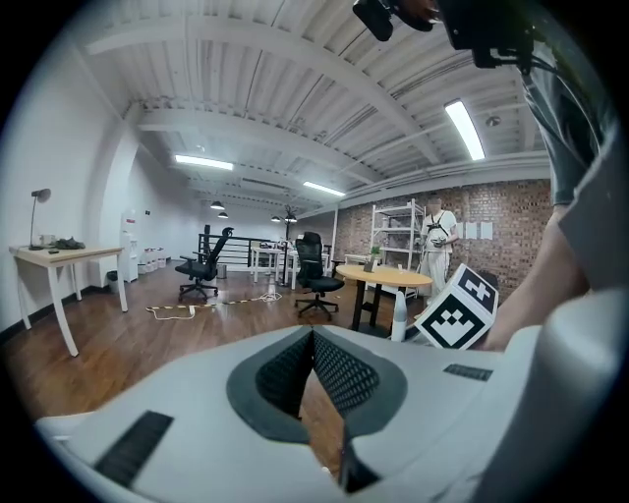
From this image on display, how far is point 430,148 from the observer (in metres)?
2.111

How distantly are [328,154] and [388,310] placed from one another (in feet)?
11.632

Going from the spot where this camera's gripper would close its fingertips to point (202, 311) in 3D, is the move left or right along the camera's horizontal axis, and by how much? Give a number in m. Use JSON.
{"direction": "left", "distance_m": 1.617}

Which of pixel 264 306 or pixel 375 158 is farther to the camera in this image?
pixel 375 158

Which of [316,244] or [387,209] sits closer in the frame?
[316,244]

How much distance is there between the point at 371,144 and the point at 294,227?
5753mm

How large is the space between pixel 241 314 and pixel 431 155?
4423mm

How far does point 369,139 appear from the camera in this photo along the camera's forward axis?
260.0cm

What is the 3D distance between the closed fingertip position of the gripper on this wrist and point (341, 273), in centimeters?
142.6

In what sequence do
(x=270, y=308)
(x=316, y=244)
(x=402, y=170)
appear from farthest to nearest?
(x=402, y=170)
(x=316, y=244)
(x=270, y=308)

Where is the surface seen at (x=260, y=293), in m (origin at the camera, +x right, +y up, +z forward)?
(-1.114, -0.905, 2.876)

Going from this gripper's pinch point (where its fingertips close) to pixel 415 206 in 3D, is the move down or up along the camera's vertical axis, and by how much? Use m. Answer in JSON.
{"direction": "up", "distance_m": 1.022}

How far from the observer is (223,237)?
7.494ft

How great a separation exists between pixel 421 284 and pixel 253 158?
4.753 meters

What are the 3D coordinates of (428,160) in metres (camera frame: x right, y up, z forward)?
(2.829, 2.213, 2.829)

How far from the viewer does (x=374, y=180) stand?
3.885 meters

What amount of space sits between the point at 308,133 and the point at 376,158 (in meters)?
1.850

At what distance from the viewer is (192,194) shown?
5.371 metres

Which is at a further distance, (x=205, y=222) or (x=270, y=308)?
(x=205, y=222)

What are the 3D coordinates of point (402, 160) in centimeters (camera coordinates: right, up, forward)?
(222.9, 227.4, 314.6)

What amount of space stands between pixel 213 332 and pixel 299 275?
137.2cm

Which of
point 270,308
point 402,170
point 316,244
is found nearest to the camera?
point 270,308

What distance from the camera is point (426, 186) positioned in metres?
3.160

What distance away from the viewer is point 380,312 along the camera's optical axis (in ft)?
7.741

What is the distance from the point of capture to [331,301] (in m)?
2.790

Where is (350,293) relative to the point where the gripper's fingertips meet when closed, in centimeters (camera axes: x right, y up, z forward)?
(81.9, -98.6, 325.7)

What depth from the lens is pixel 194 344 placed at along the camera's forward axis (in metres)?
1.086
